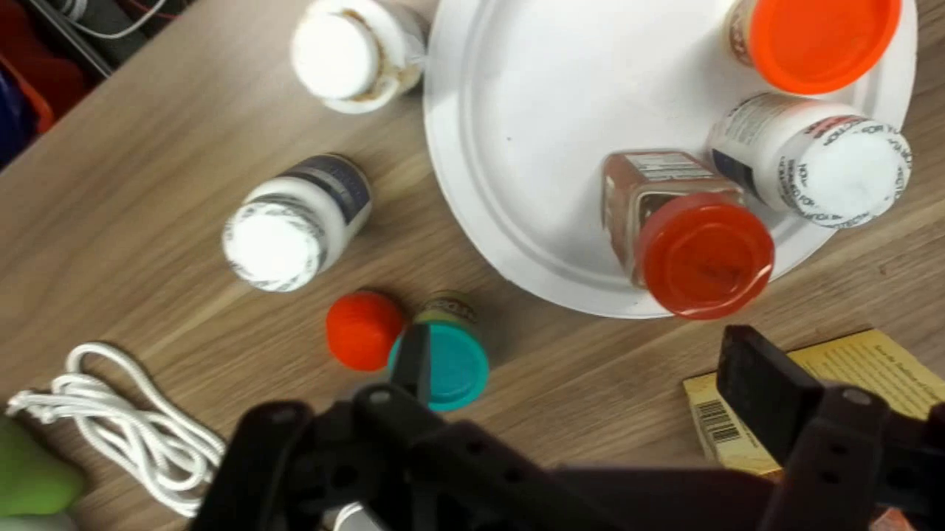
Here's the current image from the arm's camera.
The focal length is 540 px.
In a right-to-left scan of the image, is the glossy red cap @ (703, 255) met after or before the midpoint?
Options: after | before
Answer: before
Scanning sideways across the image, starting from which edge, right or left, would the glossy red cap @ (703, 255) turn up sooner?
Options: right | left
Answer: right
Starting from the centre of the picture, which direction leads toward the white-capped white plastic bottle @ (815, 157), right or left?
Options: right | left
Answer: right
